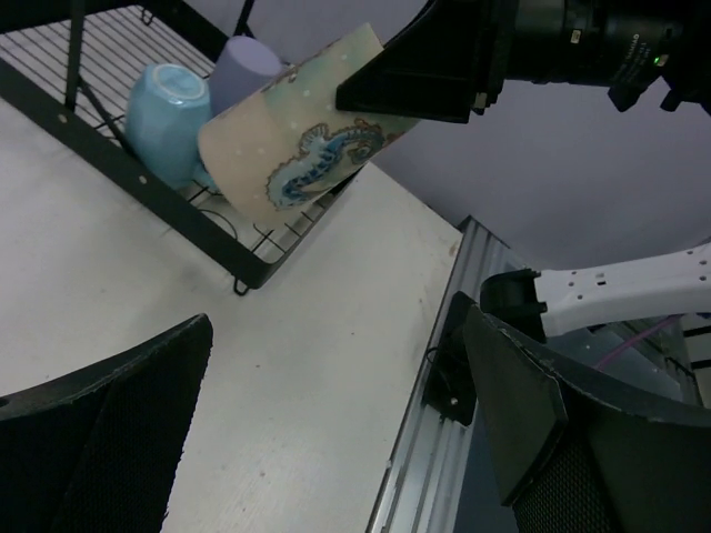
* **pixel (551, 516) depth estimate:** 9.1 cm
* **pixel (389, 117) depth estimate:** 28.0 cm
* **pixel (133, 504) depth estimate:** 9.8 cm
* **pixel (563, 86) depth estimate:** 62.3 cm
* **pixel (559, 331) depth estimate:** 46.9 cm
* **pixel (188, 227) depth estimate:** 43.9 cm
